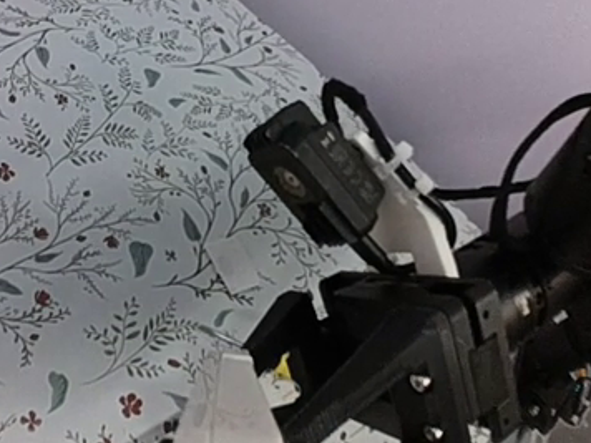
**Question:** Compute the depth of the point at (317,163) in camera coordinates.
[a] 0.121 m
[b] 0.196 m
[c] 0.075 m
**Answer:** b

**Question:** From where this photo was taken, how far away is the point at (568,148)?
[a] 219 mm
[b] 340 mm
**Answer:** a

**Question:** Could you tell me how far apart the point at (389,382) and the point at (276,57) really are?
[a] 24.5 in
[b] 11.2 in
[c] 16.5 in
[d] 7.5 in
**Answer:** a

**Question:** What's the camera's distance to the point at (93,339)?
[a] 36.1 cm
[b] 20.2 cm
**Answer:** a

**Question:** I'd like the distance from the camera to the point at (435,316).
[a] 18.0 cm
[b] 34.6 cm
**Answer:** a

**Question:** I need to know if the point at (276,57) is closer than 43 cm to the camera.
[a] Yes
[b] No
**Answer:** b

